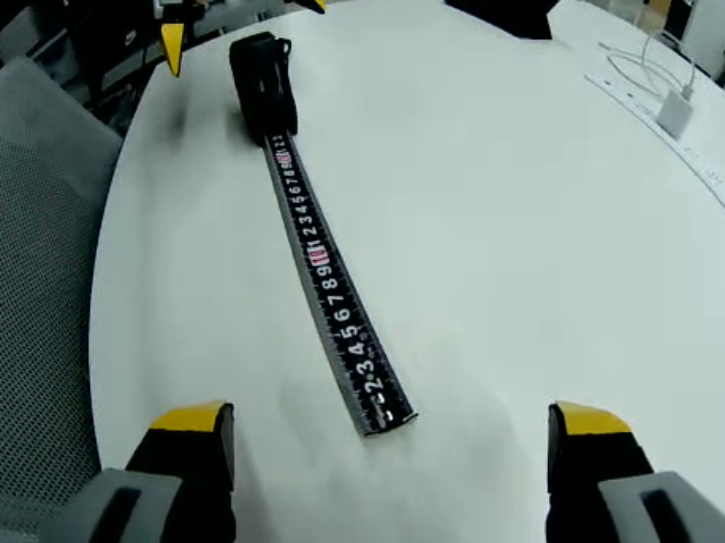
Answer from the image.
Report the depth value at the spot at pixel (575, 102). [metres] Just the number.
0.280
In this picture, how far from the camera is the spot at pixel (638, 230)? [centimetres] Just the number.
19.2
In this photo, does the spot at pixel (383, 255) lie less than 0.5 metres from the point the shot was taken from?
yes
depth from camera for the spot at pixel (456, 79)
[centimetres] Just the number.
30.4
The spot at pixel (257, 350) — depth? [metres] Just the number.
0.177
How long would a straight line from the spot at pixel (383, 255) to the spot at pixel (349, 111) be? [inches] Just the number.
6.3
